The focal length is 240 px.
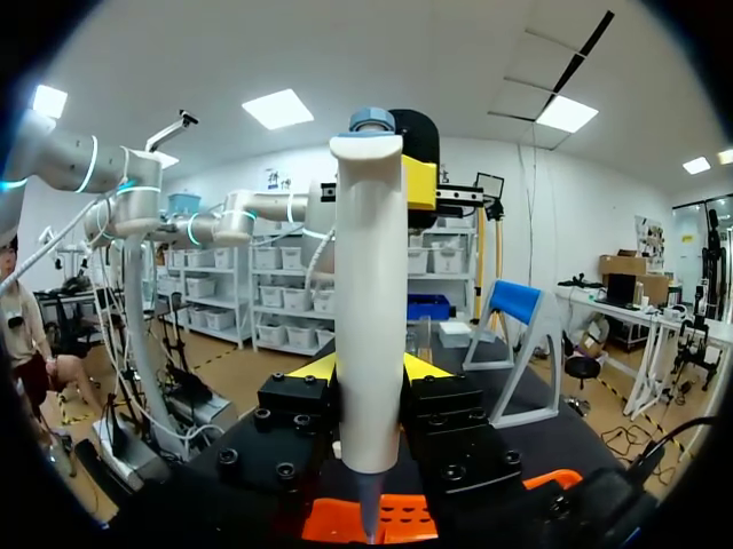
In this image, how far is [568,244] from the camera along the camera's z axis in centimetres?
233.4

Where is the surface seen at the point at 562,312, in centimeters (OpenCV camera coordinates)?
(237.9, 57.1, 226.8)

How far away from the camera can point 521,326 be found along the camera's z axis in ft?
8.067

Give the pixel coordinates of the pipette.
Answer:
[369, 286]

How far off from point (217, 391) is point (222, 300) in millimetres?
1526

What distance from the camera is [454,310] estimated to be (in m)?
2.210

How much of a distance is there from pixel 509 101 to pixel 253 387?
3.527 meters

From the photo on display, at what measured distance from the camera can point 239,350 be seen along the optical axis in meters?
2.436

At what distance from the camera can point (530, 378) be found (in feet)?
1.659

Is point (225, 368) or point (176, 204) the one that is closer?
point (225, 368)

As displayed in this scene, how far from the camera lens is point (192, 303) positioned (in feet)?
9.487

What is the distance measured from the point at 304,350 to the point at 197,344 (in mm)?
1476

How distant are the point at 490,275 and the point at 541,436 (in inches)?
97.23

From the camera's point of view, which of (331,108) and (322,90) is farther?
(331,108)

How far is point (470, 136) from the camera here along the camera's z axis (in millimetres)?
2503

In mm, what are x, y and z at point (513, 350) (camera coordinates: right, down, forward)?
(1699, 1000, 2402)

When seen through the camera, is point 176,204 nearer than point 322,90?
No

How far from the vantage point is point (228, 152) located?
9.241ft
